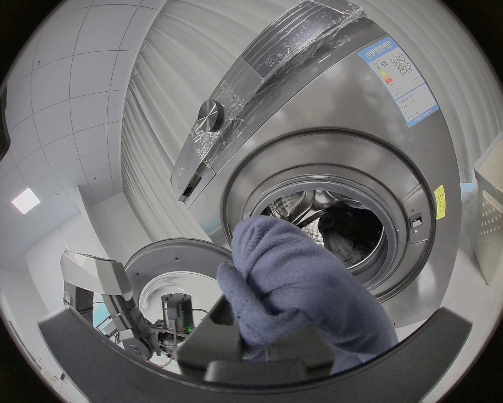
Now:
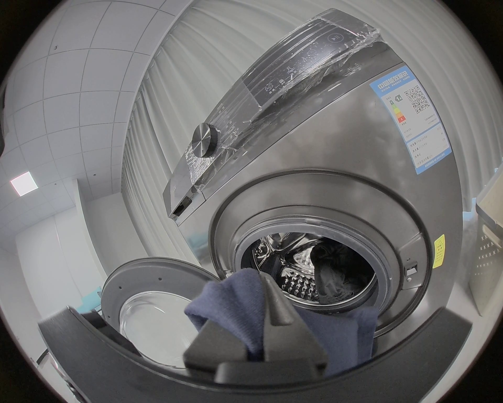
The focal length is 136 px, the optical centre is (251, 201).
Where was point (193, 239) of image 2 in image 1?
[204, 218]
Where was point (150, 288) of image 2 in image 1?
[167, 269]
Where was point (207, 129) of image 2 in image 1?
[214, 104]
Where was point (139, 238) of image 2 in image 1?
[147, 234]
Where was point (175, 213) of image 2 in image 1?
[185, 195]
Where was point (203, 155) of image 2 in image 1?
[210, 130]
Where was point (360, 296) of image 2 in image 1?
[369, 258]
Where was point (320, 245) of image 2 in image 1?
[326, 215]
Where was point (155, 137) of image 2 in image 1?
[151, 131]
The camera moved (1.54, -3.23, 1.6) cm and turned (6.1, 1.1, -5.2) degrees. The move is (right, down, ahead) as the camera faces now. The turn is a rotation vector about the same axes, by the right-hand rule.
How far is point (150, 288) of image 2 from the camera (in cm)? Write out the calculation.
Same point in image 1: (167, 269)
Lens distortion: too large to triangulate
Depth by eye ≈ 25.5 cm
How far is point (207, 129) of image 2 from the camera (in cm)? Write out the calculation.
Same point in image 1: (214, 104)
Lens distortion: too large to triangulate
Depth by eye ≈ 19.6 cm
